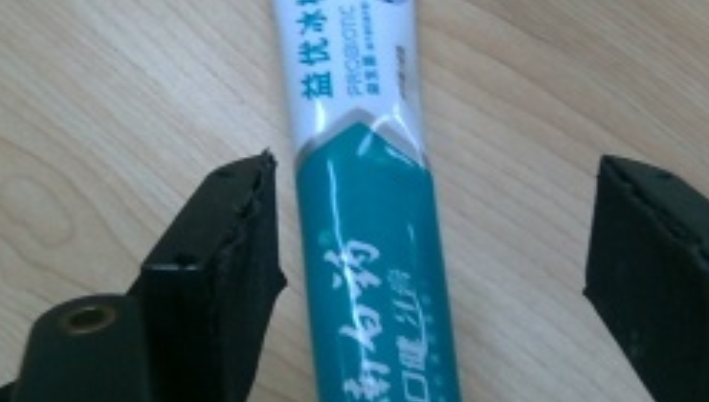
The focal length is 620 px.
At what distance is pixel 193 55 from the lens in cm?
18.0

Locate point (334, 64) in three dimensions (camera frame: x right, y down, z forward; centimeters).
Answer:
(-0.5, -3.5, 16.0)

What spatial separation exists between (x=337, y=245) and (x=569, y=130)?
78 millimetres

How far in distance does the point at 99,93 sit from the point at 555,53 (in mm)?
133

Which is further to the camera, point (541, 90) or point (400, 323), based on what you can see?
point (541, 90)

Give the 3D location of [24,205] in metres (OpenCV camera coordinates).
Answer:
(-0.087, 0.001, 0.168)

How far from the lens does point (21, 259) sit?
0.164 metres

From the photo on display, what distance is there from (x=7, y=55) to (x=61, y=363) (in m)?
0.148

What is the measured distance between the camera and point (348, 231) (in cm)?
14.6

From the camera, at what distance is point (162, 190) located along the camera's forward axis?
0.170 meters

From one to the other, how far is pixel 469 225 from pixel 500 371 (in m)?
0.038

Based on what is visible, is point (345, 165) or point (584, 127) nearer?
point (345, 165)

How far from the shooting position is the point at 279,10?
17.1 centimetres

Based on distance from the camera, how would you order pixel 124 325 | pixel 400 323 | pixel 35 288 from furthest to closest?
pixel 35 288 > pixel 400 323 > pixel 124 325

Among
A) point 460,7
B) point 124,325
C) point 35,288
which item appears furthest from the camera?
point 460,7

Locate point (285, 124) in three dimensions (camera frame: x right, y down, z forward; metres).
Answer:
(-0.019, -0.022, 0.175)

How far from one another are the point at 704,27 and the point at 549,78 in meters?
0.054

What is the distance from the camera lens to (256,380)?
15.7 cm

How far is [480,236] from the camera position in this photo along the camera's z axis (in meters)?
0.167

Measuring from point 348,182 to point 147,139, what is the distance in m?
0.062

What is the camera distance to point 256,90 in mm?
177

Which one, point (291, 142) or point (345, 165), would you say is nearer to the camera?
point (345, 165)

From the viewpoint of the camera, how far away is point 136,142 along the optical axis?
17.3cm
